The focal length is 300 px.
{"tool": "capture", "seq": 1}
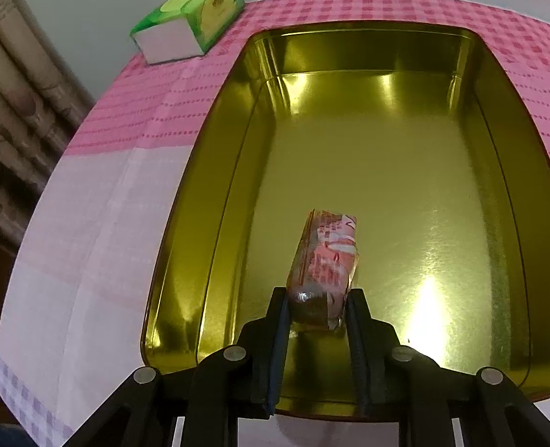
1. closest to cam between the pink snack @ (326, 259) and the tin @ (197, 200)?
The pink snack.
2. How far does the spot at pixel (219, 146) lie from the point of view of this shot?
167 mm.
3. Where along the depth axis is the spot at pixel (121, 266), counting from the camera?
190 mm.
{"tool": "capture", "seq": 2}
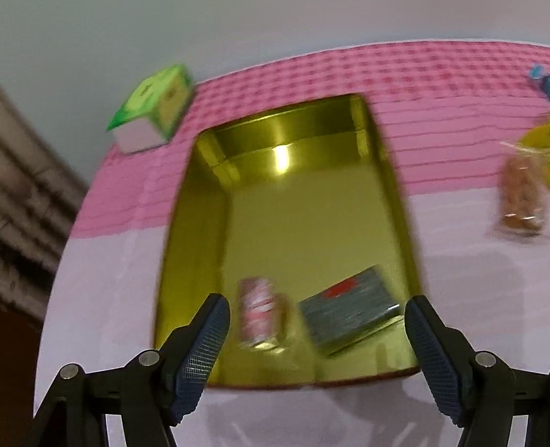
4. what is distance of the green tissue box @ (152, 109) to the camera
361 mm.
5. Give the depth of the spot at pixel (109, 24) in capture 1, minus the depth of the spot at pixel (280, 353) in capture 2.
232 mm.
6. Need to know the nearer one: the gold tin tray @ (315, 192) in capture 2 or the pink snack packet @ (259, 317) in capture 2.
The pink snack packet.
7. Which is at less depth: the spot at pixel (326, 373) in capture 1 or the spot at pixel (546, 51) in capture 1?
The spot at pixel (326, 373) in capture 1.
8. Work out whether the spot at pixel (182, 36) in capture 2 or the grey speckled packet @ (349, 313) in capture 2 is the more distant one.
The spot at pixel (182, 36) in capture 2.
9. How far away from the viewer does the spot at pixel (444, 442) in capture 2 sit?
127 mm.
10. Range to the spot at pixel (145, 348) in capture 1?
106 mm.
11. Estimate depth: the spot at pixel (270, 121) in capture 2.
283 mm.
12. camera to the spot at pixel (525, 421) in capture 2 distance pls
108 mm.
